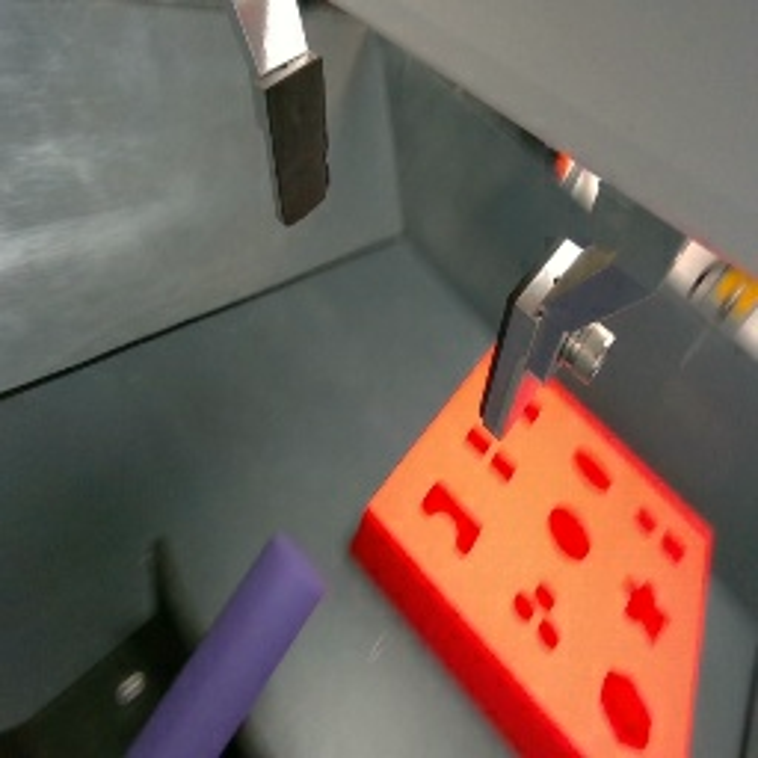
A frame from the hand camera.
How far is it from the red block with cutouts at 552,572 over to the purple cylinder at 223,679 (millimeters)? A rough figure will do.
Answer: Approx. 240 millimetres.
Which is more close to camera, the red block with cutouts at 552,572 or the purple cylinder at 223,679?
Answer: The purple cylinder.
